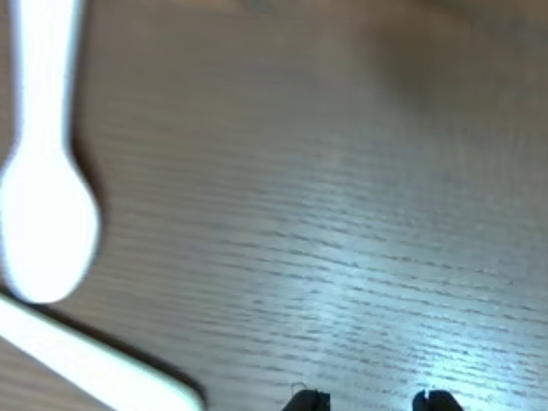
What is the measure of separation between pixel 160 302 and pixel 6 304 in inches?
2.45

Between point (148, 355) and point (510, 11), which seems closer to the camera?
point (510, 11)

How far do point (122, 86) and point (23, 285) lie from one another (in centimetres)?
8.8

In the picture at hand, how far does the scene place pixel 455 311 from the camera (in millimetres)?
191

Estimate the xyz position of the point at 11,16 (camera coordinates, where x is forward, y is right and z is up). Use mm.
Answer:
(206, -86, 63)

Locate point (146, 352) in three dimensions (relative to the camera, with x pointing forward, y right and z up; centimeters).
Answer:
(22.7, -4.8, -5.6)

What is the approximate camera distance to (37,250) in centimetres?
22.5

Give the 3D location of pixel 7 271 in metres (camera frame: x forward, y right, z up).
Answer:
(0.232, -0.099, -0.025)

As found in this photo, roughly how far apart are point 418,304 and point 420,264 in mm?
15

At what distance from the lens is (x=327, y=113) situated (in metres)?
0.187

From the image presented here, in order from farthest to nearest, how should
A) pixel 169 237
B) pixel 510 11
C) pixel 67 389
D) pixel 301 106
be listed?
pixel 67 389 → pixel 169 237 → pixel 301 106 → pixel 510 11

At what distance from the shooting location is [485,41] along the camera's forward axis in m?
0.169

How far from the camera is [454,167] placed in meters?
0.180

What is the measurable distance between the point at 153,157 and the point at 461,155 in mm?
105

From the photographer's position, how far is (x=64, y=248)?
222 millimetres

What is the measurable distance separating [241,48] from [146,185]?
0.059 m

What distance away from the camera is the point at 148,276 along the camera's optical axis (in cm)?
21.8

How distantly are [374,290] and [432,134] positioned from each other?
0.190ft

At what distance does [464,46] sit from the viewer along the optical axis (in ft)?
0.560

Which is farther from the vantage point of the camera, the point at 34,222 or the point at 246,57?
the point at 34,222

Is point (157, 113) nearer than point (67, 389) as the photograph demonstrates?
Yes

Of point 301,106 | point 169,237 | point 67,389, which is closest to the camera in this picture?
point 301,106

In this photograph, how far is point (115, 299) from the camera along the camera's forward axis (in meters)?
0.224
